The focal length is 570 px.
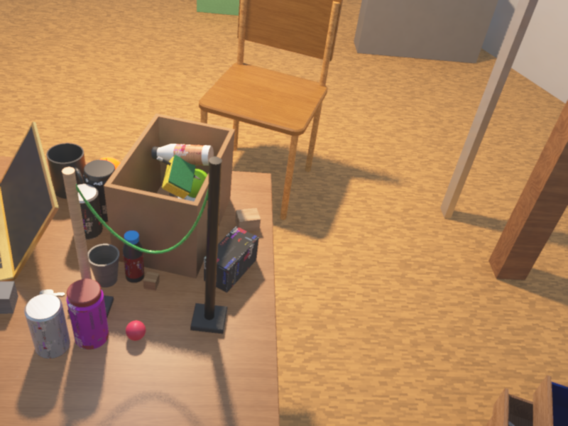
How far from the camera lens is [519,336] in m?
2.132

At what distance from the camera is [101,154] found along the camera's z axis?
2.685 metres

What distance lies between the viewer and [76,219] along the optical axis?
1045mm

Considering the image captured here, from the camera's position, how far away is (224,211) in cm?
149.8

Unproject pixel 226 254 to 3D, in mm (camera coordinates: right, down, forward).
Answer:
(-129, 92, 1277)

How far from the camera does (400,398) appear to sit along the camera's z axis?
1.880m

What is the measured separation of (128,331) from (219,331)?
0.185 metres

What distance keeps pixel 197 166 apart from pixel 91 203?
295mm

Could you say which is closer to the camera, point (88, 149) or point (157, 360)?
point (157, 360)

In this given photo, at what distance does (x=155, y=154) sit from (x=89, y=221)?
218 mm

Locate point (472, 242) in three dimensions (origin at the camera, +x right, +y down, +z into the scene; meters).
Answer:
(0.821, 0.128, 2.504)

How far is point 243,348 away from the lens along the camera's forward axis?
3.889ft

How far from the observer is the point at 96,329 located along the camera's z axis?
3.627ft

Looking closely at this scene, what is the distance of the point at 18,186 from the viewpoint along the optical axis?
1356mm

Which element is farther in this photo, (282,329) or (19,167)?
(282,329)

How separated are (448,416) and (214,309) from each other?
3.420 feet

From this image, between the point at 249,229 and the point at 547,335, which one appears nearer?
the point at 249,229
